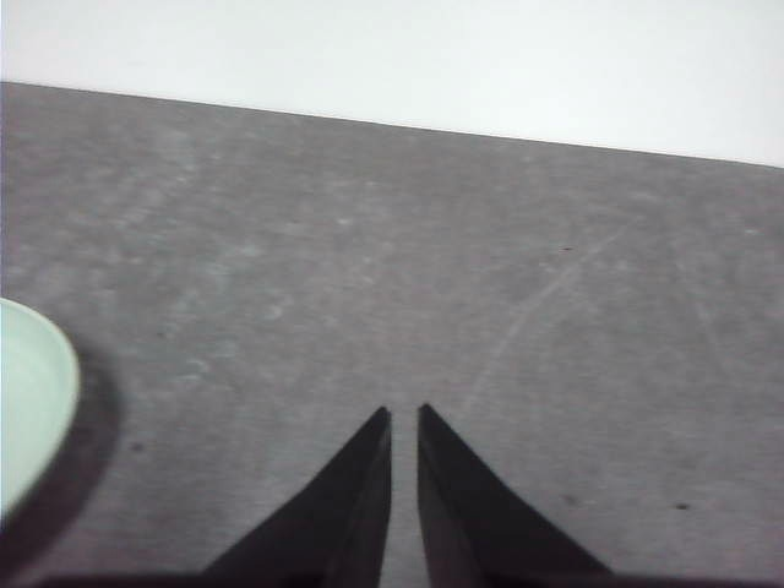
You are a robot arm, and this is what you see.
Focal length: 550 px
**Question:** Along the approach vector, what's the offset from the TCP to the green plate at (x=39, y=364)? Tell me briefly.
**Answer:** Looks like 13.3cm.

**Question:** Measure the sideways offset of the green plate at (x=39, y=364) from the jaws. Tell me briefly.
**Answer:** Just about 17.5cm to the left.

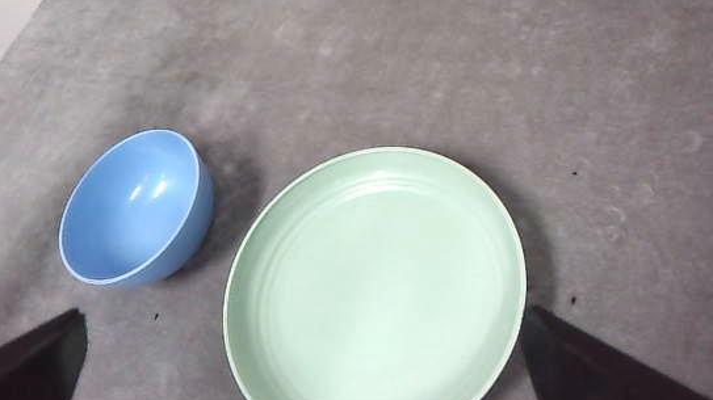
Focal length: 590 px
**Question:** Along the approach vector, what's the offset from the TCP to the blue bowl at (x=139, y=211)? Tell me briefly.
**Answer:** Looks like 37.3cm.

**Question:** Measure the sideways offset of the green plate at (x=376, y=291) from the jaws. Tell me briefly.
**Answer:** Just about 4.7cm to the right.

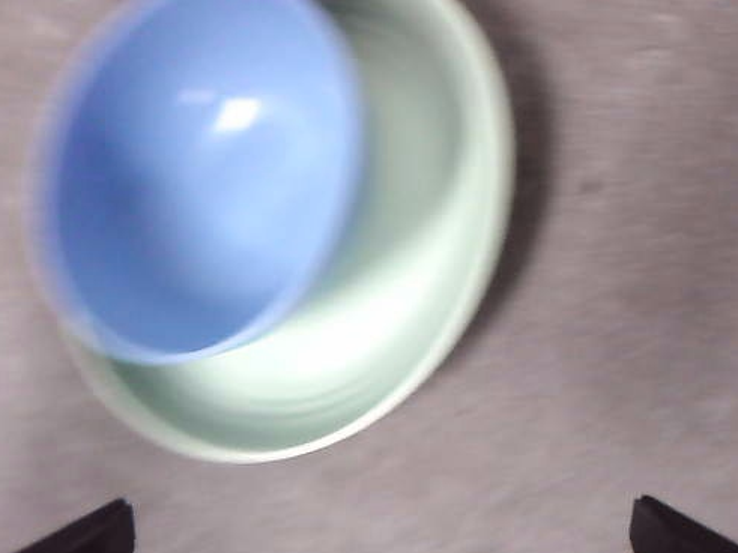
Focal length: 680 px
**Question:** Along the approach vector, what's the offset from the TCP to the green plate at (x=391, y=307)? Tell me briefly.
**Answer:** Looks like 14.9cm.

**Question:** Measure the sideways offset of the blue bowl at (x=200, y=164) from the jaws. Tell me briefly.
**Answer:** Just about 7.9cm to the left.

